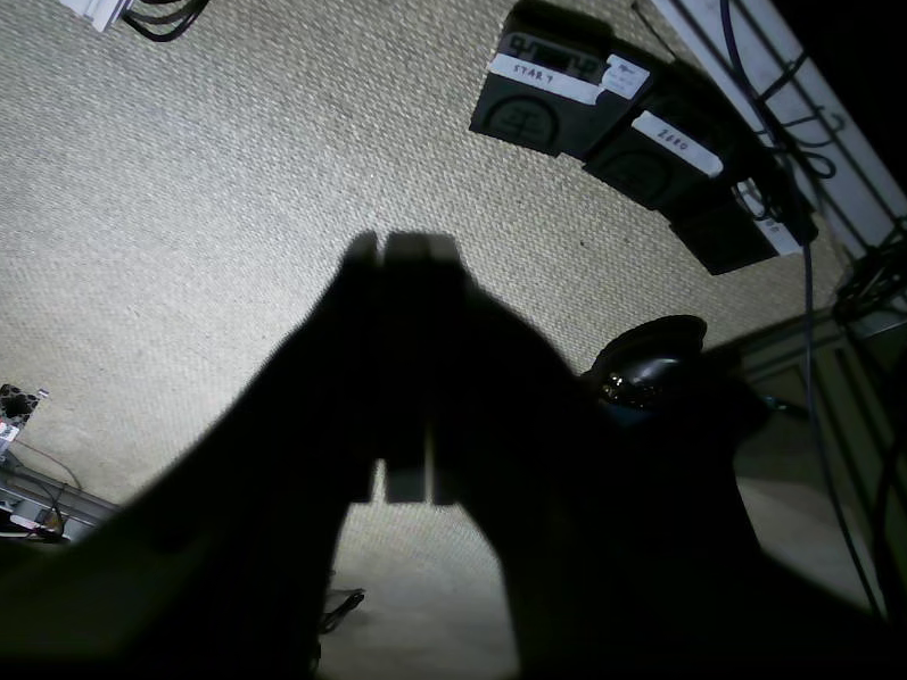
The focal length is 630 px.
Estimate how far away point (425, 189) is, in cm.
66.7
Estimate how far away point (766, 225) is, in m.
0.583
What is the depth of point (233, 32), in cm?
57.2
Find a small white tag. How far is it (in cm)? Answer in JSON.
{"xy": [525, 72], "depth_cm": 52.3}
